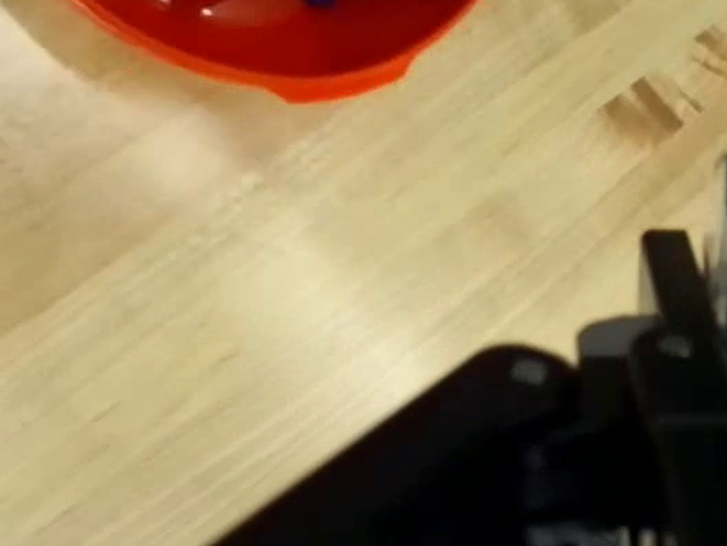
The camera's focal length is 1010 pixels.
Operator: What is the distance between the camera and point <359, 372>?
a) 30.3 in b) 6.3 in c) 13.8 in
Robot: c
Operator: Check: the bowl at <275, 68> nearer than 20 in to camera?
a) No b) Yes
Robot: b
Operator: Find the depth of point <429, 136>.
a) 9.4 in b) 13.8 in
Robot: b
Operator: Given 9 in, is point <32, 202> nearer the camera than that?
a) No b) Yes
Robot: a
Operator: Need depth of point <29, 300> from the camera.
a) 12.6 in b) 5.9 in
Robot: a
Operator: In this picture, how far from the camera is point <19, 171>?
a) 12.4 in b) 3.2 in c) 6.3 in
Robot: a
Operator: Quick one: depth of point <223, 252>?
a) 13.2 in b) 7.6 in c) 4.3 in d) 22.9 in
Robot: a
